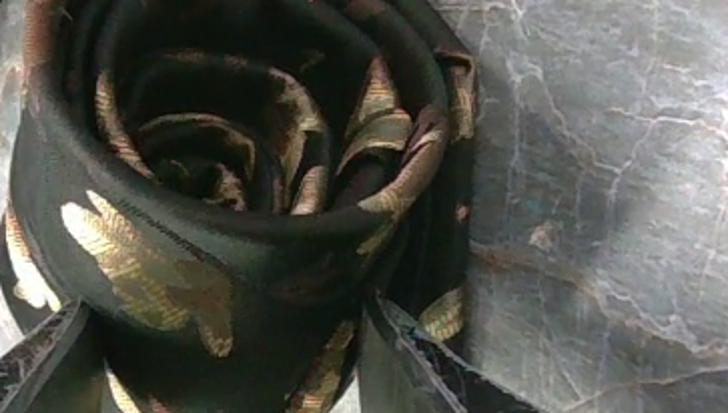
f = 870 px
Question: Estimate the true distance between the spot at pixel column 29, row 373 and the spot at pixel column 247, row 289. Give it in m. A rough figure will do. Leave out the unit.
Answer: 0.03

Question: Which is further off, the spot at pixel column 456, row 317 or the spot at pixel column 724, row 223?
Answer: spot at pixel column 456, row 317

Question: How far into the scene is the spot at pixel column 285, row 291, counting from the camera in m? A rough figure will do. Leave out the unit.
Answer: 0.13

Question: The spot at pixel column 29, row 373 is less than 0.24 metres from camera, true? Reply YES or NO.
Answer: YES

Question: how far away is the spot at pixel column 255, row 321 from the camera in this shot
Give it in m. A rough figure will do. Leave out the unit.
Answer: 0.13

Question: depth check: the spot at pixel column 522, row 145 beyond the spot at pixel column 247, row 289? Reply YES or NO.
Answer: YES

